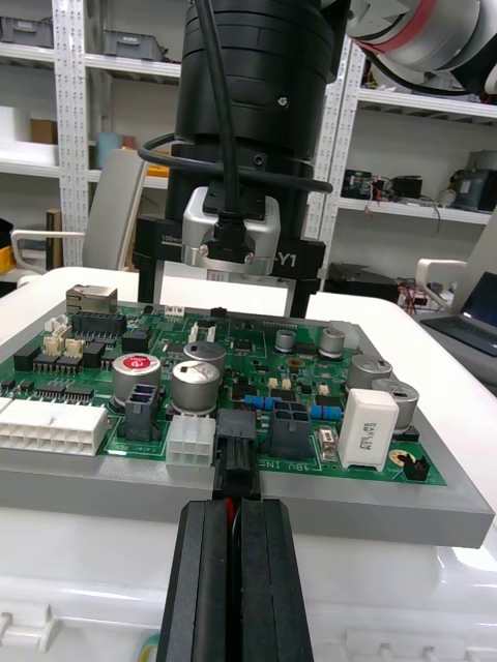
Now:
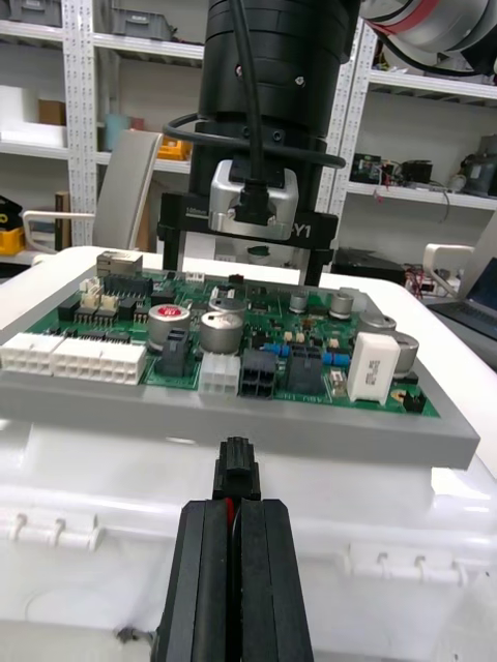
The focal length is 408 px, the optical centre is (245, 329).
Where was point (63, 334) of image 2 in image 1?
[15, 390]
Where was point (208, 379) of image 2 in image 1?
[177, 448]
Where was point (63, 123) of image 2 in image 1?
[55, 142]
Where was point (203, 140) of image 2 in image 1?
[177, 164]
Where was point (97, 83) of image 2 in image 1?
[89, 102]
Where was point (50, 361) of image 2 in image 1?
out of view
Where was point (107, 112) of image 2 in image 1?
[99, 130]
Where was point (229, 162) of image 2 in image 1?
[204, 190]
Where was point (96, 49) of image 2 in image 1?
[88, 69]
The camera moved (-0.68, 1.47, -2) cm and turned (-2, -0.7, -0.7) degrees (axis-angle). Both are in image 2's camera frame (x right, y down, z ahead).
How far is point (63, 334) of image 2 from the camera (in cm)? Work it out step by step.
Match in image 1: (15, 390)
Lens distortion: small
Corrected for the turn = (15, 390) rotated by (2, 0.7, 0.7) degrees = (22, 372)
Shift in x = 22 - 63 = -41 px
Pixels from centre = 22 - 245 = -223 px
Depth = (focal length * move right - pixels from centre * move ahead) / shift = (408 * (-0.68) - (-223) * (-2)) / (-41) = (-277.44 - 446) / (-41) = -723.44 / (-41) = 17.6 cm
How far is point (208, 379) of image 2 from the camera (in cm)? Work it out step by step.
Match in image 1: (177, 448)
Lens distortion: small
Corrected for the turn = (177, 448) rotated by (2, 0.7, 0.7) degrees = (181, 432)
Shift in y = 432 - 379 = 53 px
Pixels from centre = 432 - 329 = 103 px
Depth = (focal length * move down - pixels from centre * move ahead) / shift = (408 * 1.47 - 103 * (-2)) / 53 = (599.76 - (-206)) / 53 = 805.76 / 53 = 15.2 cm
